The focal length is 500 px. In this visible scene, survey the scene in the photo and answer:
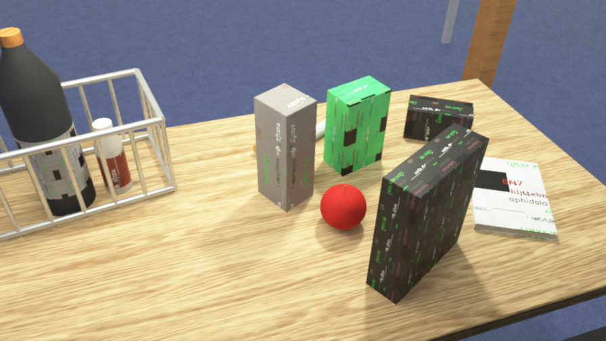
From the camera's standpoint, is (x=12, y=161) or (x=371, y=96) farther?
(x=12, y=161)

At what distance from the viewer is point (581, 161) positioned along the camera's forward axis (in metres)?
2.557

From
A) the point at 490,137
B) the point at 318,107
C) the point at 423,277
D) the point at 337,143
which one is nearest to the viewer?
the point at 423,277

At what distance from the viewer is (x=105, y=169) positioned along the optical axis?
2.672 feet

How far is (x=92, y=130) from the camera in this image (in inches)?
37.80

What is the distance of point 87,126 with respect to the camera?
270.8 centimetres

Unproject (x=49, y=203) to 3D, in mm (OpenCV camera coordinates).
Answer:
(-421, 56, 837)

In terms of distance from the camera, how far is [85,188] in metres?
0.853

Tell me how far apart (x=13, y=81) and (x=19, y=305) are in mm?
316

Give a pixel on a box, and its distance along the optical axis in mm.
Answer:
(435,116), 1003 mm

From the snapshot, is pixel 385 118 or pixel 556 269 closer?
pixel 556 269

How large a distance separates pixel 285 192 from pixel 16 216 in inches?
17.97

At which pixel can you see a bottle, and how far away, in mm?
(113, 159), 851 mm

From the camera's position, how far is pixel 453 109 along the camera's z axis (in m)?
1.010

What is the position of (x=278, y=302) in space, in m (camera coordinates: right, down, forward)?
(-0.035, 0.191, 0.728)

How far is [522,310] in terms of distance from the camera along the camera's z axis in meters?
0.728

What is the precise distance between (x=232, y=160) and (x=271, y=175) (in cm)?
15.8

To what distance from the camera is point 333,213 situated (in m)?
0.802

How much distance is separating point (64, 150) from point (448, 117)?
694 millimetres
